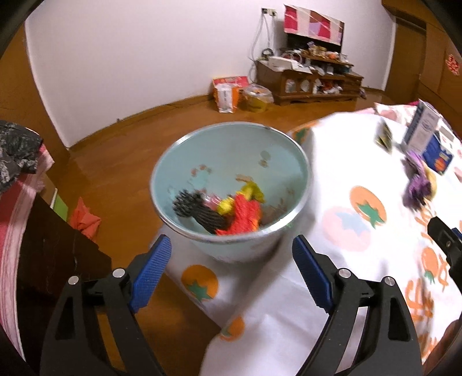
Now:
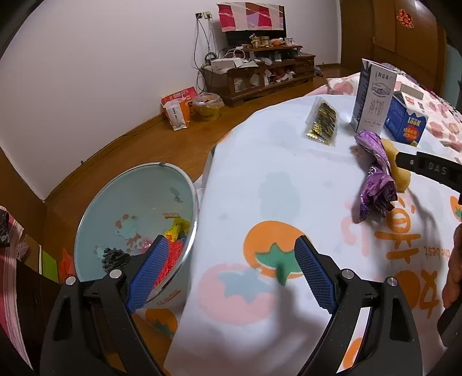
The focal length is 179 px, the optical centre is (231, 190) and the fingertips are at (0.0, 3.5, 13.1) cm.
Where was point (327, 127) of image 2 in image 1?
[388, 141]
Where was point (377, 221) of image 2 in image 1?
[415, 210]
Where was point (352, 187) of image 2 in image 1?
[402, 185]
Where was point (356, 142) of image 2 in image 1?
[404, 157]
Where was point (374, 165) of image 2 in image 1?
[417, 174]
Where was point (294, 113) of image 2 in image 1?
[366, 124]
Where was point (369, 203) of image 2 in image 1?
[413, 196]
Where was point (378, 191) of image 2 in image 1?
[420, 189]
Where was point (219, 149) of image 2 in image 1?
[318, 132]
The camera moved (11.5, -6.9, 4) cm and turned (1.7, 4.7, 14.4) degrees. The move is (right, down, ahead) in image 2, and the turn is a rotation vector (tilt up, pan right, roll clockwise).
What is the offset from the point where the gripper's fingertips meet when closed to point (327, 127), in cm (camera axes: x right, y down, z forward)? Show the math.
Same point in image 1: (388, 141)
Lens distortion: too large to triangulate
Estimated depth ≈ 22.9 cm
Right of the camera ≈ 14.5 cm
Down from the camera ≈ -9.4 cm
From the fingertips = (right, down, depth) − fingertips = (14.5, -9.4, 22.9) − (0.0, 3.5, 13.1) = (14.5, -12.9, 9.8) cm
Between the fingers? no
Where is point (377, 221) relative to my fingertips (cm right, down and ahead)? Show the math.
Same point in image 1: (415, 210)
Lens distortion: too large to triangulate
Estimated depth ≈ 14.5 cm
Right of the camera ≈ 16.1 cm
Down from the camera ≈ 3.4 cm
From the fingertips = (right, down, depth) − fingertips = (16.1, 3.4, 14.5) − (0.0, 3.5, 13.1) = (16.1, -0.1, 1.4) cm
Between the fingers? no
